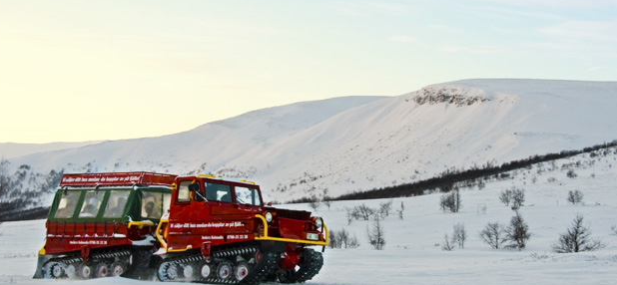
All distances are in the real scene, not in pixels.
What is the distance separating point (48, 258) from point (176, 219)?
4.47 metres

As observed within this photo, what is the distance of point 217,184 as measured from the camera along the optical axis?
18021mm

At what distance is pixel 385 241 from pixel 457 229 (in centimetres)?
396

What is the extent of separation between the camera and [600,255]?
924 inches

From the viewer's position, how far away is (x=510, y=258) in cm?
2662

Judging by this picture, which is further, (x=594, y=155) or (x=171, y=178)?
(x=594, y=155)

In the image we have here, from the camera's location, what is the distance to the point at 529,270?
2120 centimetres

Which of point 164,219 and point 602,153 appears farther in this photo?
point 602,153

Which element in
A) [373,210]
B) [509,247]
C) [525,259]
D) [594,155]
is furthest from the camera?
[594,155]

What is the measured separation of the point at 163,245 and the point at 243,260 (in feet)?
8.03

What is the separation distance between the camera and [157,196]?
1983 centimetres

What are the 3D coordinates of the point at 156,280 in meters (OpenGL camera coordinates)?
(-3.69, -3.35, -18.60)

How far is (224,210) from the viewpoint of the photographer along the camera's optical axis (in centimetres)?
1754

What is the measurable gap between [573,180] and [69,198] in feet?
139

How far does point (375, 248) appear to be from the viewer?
36867mm

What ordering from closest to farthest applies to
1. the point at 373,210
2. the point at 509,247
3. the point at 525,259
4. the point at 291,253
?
the point at 291,253 < the point at 525,259 < the point at 509,247 < the point at 373,210

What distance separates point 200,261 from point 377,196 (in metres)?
60.0

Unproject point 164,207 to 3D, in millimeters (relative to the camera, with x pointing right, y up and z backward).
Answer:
(-3733, -1692, -19817)

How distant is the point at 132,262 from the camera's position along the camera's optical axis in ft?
62.1

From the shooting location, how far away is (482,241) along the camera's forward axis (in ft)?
129

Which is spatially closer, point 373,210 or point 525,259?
point 525,259

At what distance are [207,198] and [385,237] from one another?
84.2ft

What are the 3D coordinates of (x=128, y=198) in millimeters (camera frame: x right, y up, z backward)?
(-4571, -1431, -19430)
